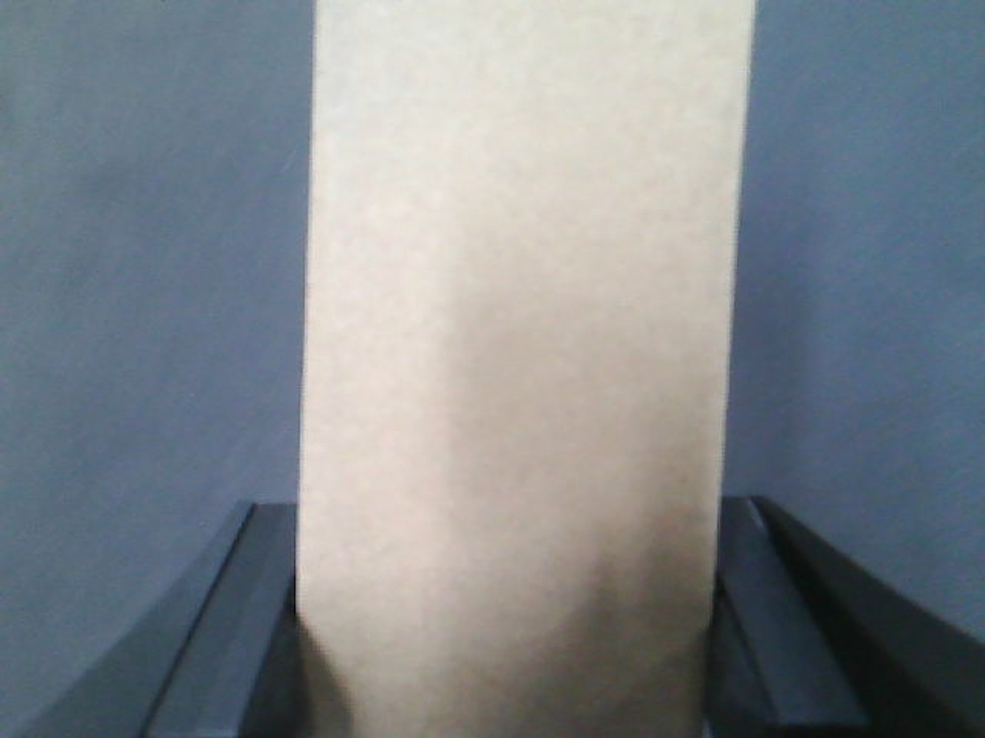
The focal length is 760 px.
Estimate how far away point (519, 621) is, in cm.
8.9
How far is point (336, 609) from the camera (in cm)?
8.9
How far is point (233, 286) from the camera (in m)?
0.458
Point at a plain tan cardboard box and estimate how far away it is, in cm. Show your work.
Position in the image: (525, 160)
Opposite edges: (306, 359), (726, 375)
Size in pixels = √((726 - 306)² + (375 - 359)²) = 420 px
Actual size ≈ 4.9 cm
Depth = focal length · actual size / size in pixels = 760 · 4.9 / 420 = 8.9 cm
